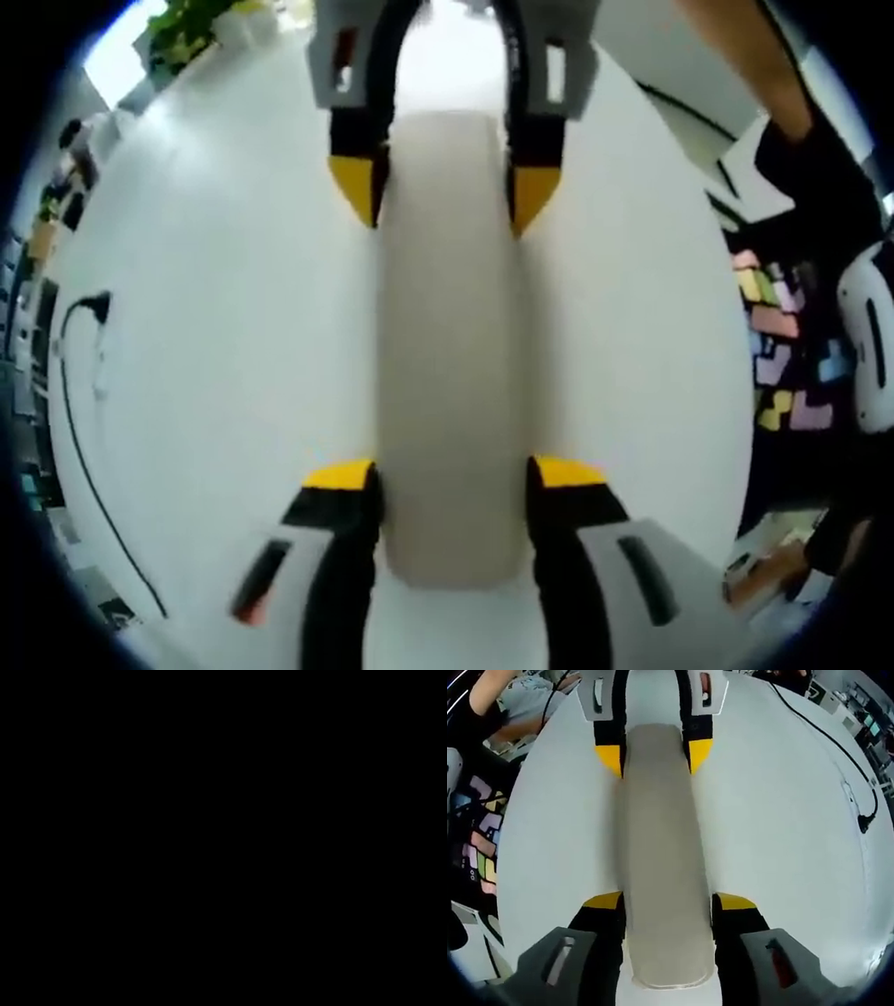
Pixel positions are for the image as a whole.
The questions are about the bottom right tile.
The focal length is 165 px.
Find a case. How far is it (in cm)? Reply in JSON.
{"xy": [657, 852], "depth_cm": 10.1}
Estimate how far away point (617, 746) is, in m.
0.119
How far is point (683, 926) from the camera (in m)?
0.081
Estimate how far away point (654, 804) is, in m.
0.116
